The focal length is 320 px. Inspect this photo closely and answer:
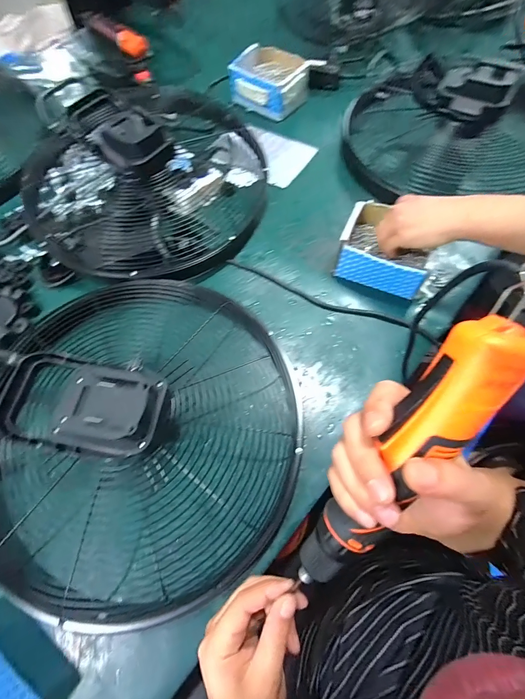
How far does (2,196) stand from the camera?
2.186 feet

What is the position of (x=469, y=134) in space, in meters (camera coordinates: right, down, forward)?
(0.383, -0.399, 0.600)

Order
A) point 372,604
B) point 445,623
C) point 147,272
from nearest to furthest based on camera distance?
point 445,623
point 372,604
point 147,272

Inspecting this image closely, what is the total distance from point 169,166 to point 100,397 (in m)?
0.44

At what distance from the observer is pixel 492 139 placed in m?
0.58

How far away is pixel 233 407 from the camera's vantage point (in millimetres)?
451

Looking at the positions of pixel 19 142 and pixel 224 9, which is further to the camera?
pixel 224 9

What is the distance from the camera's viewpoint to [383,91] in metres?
0.63

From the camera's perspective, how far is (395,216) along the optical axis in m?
0.45

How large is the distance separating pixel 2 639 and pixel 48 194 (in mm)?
700

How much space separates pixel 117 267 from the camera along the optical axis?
1.683 feet

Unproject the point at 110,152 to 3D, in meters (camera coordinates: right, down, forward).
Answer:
(-0.248, -0.319, 0.520)

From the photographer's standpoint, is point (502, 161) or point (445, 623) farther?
point (502, 161)

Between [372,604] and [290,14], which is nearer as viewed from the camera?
[372,604]

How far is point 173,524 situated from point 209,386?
182 mm

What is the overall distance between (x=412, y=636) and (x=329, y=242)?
52.8 cm

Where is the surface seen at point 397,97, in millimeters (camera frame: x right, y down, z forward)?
(255, -478, 615)

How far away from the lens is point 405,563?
405 millimetres

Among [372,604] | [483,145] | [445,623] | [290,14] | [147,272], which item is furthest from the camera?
[290,14]

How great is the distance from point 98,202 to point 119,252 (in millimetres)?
197

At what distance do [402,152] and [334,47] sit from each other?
38.3cm

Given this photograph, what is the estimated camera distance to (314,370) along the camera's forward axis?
474 millimetres

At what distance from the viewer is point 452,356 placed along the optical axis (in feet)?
0.59
